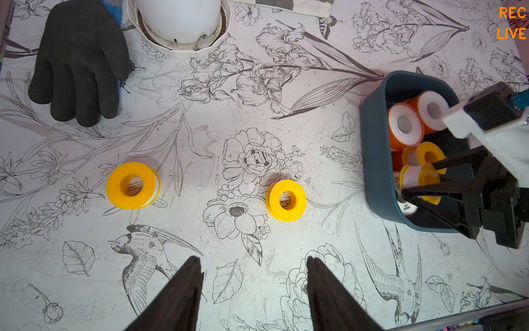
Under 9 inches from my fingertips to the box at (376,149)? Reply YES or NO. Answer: NO
